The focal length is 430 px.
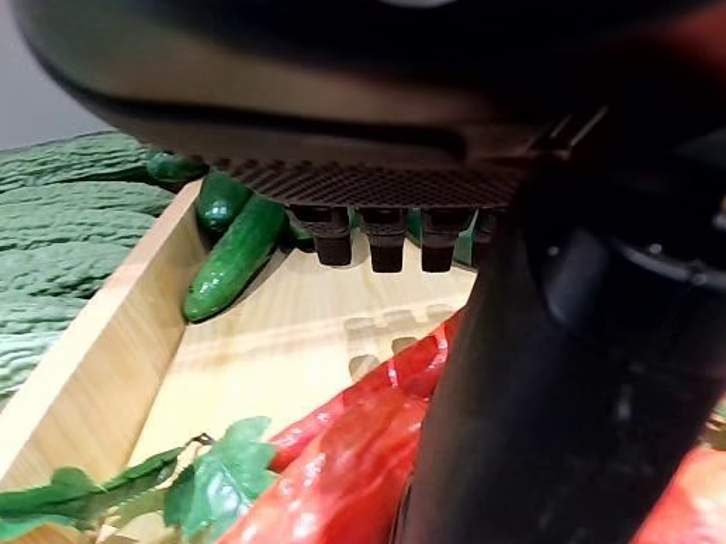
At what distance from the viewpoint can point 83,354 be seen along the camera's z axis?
180 mm

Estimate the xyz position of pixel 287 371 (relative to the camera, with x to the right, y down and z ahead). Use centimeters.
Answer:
(-3.9, 5.2, 22.4)

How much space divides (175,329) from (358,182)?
0.22m

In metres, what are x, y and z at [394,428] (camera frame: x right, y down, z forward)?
(0.009, 0.047, 0.124)

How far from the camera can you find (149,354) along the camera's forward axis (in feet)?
0.73

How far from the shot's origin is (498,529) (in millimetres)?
60

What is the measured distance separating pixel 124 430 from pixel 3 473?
0.188 ft

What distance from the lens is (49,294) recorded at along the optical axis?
268 mm

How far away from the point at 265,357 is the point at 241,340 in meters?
0.03

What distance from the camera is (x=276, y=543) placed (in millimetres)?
107

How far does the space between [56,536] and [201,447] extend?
0.165 feet

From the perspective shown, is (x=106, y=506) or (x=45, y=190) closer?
(x=106, y=506)

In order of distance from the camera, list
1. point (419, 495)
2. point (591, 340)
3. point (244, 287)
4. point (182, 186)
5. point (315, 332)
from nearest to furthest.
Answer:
1. point (591, 340)
2. point (419, 495)
3. point (315, 332)
4. point (244, 287)
5. point (182, 186)

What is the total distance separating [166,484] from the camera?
6.34 inches

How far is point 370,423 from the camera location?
12.7cm

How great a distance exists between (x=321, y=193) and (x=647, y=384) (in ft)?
0.19

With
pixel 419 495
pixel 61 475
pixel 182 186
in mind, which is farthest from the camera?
pixel 182 186

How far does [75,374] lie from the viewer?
172 mm

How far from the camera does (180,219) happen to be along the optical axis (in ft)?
0.99

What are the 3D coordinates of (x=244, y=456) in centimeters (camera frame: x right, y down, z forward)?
(-4.3, 6.7, 15.7)

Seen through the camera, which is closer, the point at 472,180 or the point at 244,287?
the point at 472,180

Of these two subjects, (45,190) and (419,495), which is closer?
(419,495)

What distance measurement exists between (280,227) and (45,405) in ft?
0.65
